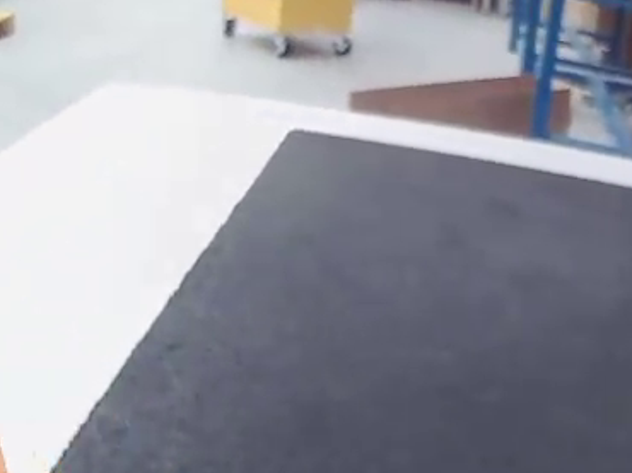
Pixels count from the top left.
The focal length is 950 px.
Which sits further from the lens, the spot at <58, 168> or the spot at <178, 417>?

spot at <58, 168>

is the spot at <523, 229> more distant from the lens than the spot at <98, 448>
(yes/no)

yes

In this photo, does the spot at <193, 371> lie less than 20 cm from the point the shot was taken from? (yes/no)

no

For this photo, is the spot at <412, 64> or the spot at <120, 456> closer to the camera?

spot at <120, 456>

